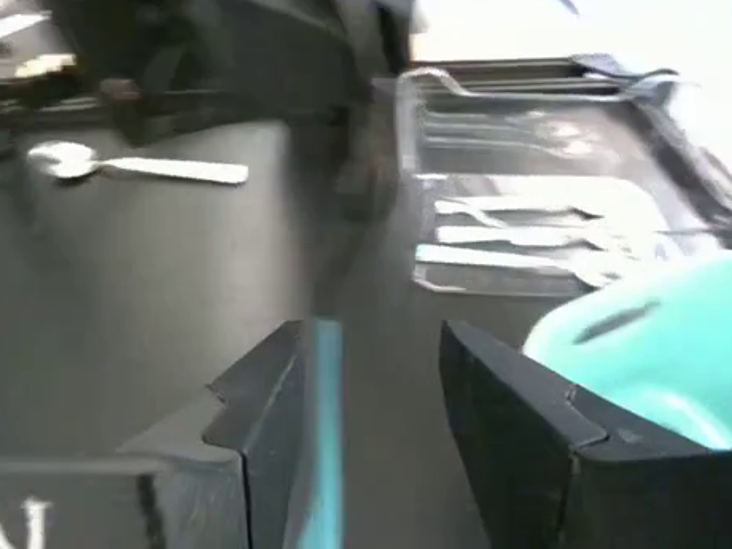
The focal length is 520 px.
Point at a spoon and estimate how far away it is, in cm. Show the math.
Location: (69, 161)
Opposite edges: (30, 159), (245, 166)
Apparent span = √((245 - 30)² + (166 - 159)²) = 215 px
Actual span ≈ 21.6 cm
Distance = focal length × actual span / apparent span = 520 × 21.6 / 215 = 52.2 cm
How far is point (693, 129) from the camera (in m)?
0.523
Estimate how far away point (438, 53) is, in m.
0.651
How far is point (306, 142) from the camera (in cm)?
54.4
